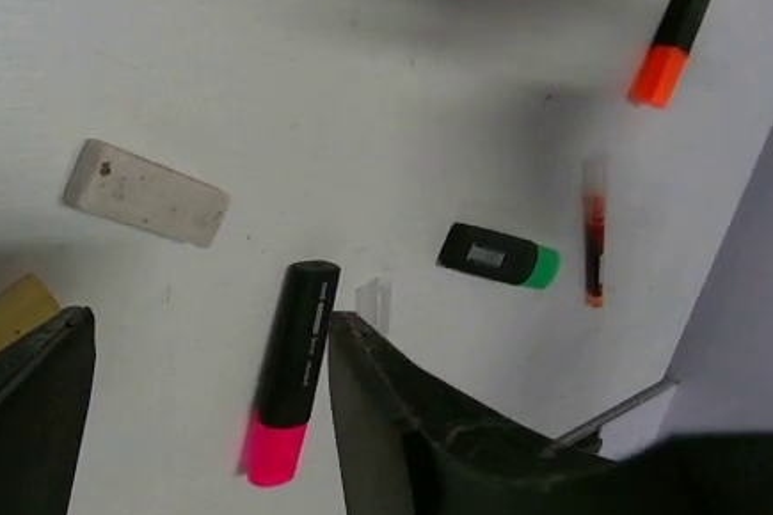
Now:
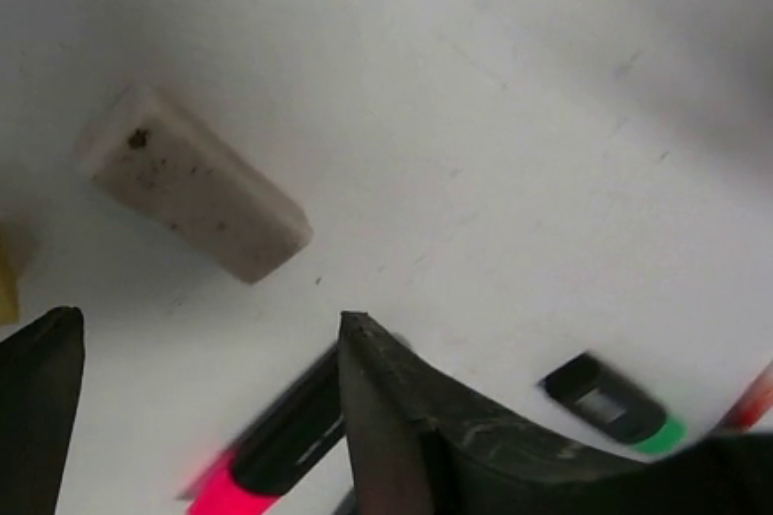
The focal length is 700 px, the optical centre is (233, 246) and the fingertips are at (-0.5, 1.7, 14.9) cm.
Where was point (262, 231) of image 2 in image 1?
[199, 203]
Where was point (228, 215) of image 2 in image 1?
[174, 200]
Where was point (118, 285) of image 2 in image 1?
[126, 287]
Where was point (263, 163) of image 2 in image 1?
[179, 165]
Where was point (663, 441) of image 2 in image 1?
[545, 266]
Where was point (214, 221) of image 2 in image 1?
[168, 207]
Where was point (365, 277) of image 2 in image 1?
[277, 223]
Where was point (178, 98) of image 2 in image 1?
[114, 142]
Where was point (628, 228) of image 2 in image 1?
[420, 120]
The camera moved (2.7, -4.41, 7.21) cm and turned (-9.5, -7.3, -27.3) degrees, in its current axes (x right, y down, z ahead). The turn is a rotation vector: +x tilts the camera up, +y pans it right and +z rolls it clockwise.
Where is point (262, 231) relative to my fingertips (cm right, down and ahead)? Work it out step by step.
In image 1: (199, 203)
Lens distortion: small
With the camera's turn undone = (199, 203) rotated by (9.5, 7.3, 27.3) degrees = (337, 98)
Disparity in y = 98 − 231 = -133 px
Pixels from centre = 98 − 246 = -148 px
Depth = (focal length × move down − pixels from centre × move ahead) ÷ disparity = (700 × (-4.41) − (-148) × 7.21) ÷ (-133) = (-3087 − (-1067.08)) ÷ (-133) = -2019.92 ÷ (-133) = 15.2 cm
Right of the camera = (x − centre x) × depth ÷ focal length = (262 − 233) × 15.2 ÷ 700 = 0.6 cm
Down from the camera = (y − centre y) × depth ÷ focal length = (231 − 246) × 15.2 ÷ 700 = -0.3 cm
Offset = (right, down, depth) − fingertips = (0.6, -0.3, 15.2) − (-0.5, 1.7, 14.9) = (1.1, -2.0, 0.3) cm
Is that point where the fingertips would close? no
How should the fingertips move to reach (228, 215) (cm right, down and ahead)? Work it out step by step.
In image 1: (174, 200)
Lens distortion: small
With the camera's turn undone = (174, 200) rotated by (9.5, 7.3, 27.3) degrees = (316, 84)
Disparity in y = 84 − 215 = -131 px
Pixels from centre = 84 − 246 = -162 px
Depth = (focal length × move down − pixels from centre × move ahead) ÷ disparity = (700 × (-4.41) − (-162) × 7.21) ÷ (-131) = (-3087 − (-1168.02)) ÷ (-131) = -1918.98 ÷ (-131) = 14.6 cm
Right of the camera = (x − centre x) × depth ÷ focal length = (228 − 233) × 14.6 ÷ 700 = -0.1 cm
Down from the camera = (y − centre y) × depth ÷ focal length = (215 − 246) × 14.6 ÷ 700 = -0.6 cm
Offset = (right, down, depth) − fingertips = (-0.1, -0.6, 14.6) − (-0.5, 1.7, 14.9) = (0.4, -2.3, -0.3) cm
Is that point where the fingertips would close? no
